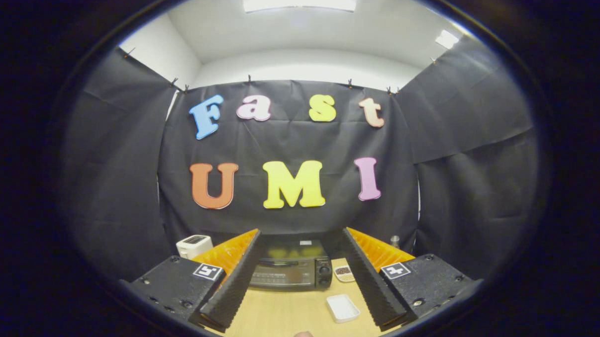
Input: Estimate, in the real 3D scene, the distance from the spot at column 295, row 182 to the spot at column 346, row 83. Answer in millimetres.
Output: 1140 millimetres
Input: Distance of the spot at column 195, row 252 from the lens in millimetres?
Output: 504 millimetres
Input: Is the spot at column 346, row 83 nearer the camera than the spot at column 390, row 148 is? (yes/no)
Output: no
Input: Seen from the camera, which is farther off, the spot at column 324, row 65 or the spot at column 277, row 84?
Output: the spot at column 324, row 65
